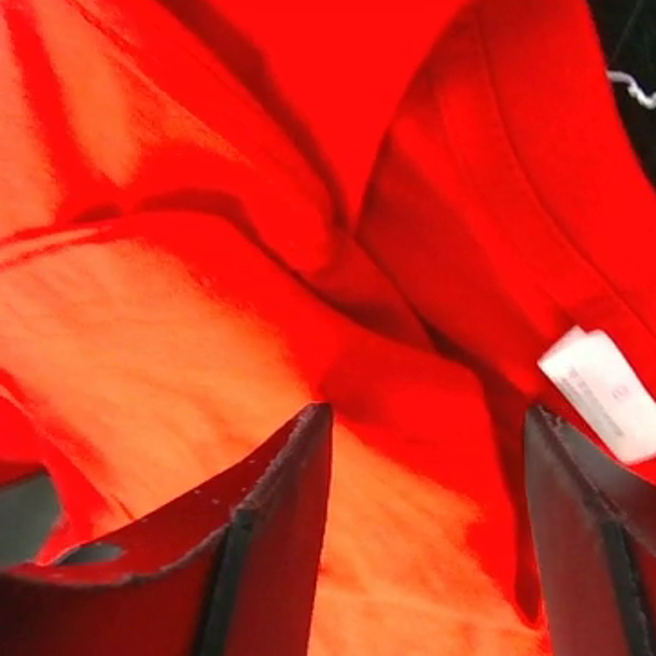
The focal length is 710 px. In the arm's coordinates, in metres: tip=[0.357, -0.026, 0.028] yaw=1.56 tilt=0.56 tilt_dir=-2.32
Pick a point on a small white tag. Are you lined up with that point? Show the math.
Small white tag: at (584, 364)
Spot straight below the gripper: (427, 420)
Offset right in the image ≈ 0.031 m
Offset up in the image ≈ 0.018 m
Image right, in the arm's axes = (cos(yaw), sin(yaw)) = (cos(1.56), sin(1.56)) = (0.011, 1.000)
Image up, in the arm's axes = (-sin(yaw), cos(yaw)) = (-1.000, 0.011)
Move = offset right × image right + offset up × image up = 0.031 × (0.011, 1.000) + 0.018 × (-1.000, 0.011) = (-0.018, 0.031) m
Target = tip + move = (0.357, -0.026) + (-0.018, 0.031) = (0.339, 0.005) m
Distance to move = √((-0.018)² + 0.031²) = 0.036 m
Lined up (within 0.02 m)? 0.036 ≥ 0.02, so no
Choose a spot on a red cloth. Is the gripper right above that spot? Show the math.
Red cloth: at (300, 147)
Spot straight below the gripper: (427, 420)
Offset right in the image ≈ -0.028 m
Offset up in the image ≈ 0.055 m
Image right, in the arm's axes = (cos(yaw), sin(yaw)) = (cos(1.56), sin(1.56)) = (0.011, 1.000)
Image up, in the arm's axes = (-sin(yaw), cos(yaw)) = (-1.000, 0.011)
Move = offset right × image right + offset up × image up = -0.028 × (0.011, 1.000) + 0.055 × (-1.000, 0.011) = (-0.055, -0.027) m
Target = tip + move = (0.357, -0.026) + (-0.055, -0.027) = (0.302, -0.053) m
Distance to move = √((-0.055)² + (-0.027)²) = 0.061 m
Lined up (within 0.02 m)? 0.061 ≥ 0.02, so no
